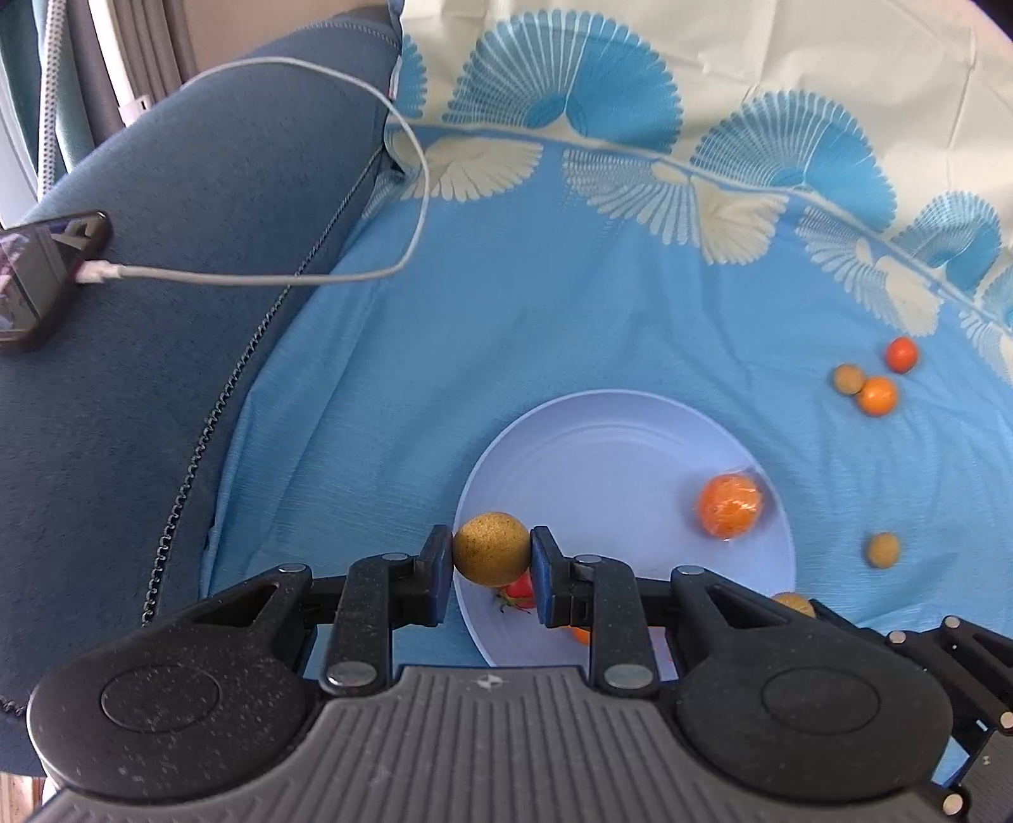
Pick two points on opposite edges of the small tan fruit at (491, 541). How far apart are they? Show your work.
Real size ≈ 2.3 cm
Edges: (491, 512), (491, 587)
Size in the image = 587 − 512 = 75 px
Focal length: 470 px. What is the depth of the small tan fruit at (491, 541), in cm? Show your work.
Depth = focal length × real size / size in the image = 470 × 2.3 / 75 = 14.4 cm
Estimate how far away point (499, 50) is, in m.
0.367
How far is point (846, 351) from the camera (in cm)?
34.0
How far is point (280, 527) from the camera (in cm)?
23.7
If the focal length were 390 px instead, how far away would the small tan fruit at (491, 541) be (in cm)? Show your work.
Depth = focal length × real size / size in the image = 390 × 2.3 / 75 = 12.0 cm
